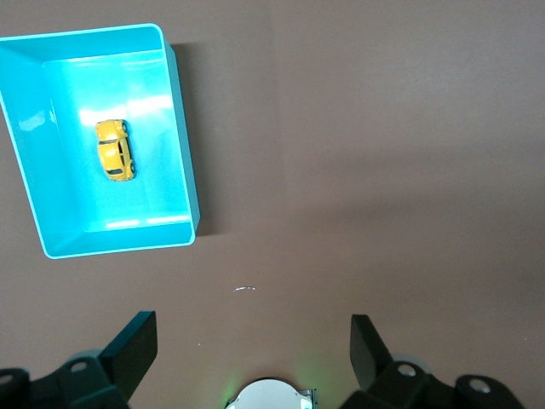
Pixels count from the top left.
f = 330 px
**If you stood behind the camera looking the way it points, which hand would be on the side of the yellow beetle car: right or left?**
left

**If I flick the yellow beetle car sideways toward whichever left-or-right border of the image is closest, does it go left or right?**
left

